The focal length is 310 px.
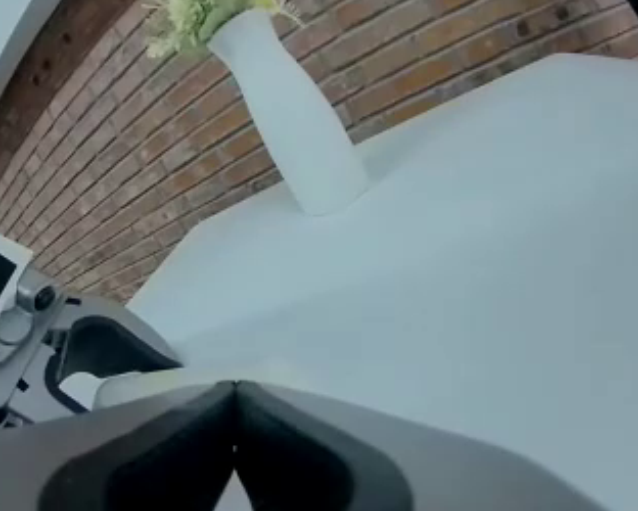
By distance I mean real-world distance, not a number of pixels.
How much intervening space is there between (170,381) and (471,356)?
0.200m

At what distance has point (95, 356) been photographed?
0.668 ft

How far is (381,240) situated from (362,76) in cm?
47.7

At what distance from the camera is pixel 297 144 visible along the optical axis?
1.075 ft

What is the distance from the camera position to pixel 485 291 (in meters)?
0.182

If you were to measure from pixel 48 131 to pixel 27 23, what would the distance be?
14.48 inches

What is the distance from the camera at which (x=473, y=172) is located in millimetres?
290

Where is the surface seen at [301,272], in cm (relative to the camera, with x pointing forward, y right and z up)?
(29.2, -1.6, -1.6)

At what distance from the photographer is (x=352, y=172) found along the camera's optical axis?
1.155ft

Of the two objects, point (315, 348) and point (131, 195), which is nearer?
point (315, 348)

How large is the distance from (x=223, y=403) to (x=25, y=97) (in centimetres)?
115.5

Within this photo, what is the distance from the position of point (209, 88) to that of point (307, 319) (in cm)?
62.3

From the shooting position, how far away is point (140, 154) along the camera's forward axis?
72.1cm

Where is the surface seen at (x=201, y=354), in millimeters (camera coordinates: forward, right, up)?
(252, -99, -89)

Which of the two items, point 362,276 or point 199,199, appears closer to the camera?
point 362,276

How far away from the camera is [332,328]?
0.217 meters

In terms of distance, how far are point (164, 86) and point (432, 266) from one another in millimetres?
723

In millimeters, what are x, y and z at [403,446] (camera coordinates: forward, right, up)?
(76, 24, -49)

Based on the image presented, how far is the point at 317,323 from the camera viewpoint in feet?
0.742

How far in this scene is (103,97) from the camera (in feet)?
2.064

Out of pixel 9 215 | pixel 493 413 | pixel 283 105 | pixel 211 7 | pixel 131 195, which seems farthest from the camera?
pixel 9 215

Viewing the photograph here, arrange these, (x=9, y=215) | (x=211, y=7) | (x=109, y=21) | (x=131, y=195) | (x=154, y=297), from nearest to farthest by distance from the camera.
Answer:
(x=211, y=7)
(x=154, y=297)
(x=109, y=21)
(x=131, y=195)
(x=9, y=215)

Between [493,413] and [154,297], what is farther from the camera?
[154,297]
